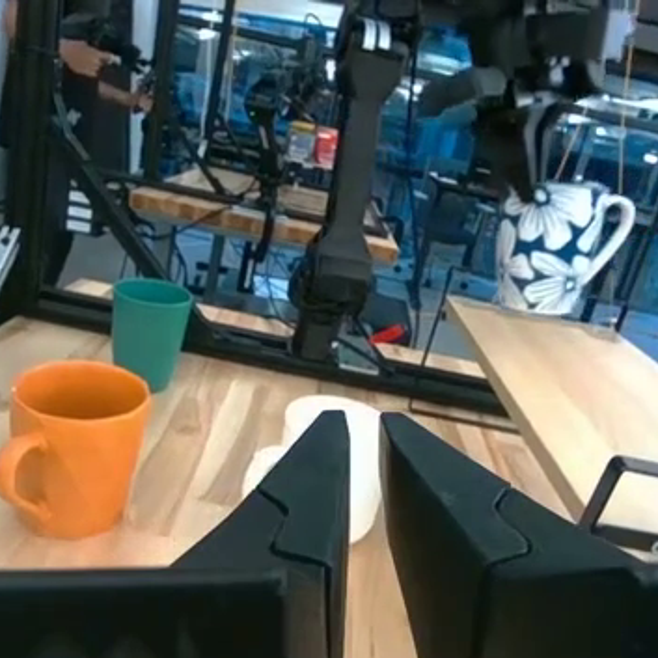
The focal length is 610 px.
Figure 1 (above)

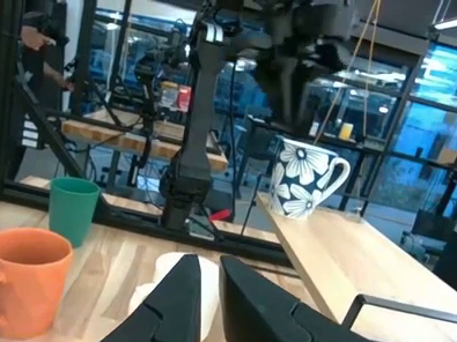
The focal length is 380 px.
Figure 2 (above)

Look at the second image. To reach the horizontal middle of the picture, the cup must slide left.
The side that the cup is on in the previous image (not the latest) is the left.
